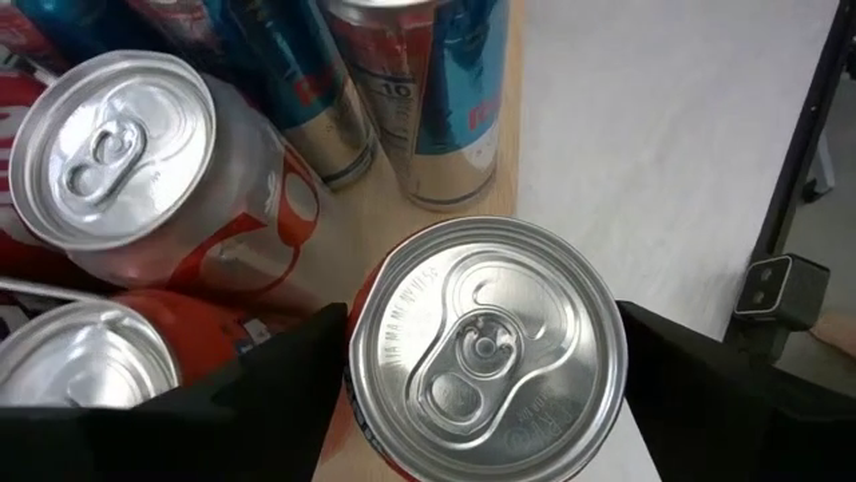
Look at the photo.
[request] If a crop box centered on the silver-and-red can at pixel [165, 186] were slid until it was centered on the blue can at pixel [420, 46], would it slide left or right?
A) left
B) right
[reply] B
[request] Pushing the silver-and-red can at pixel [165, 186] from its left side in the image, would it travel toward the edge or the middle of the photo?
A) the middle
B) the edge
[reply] A
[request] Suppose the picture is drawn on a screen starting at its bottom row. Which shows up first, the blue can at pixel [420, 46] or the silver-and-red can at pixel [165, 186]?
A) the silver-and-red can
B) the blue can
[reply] A
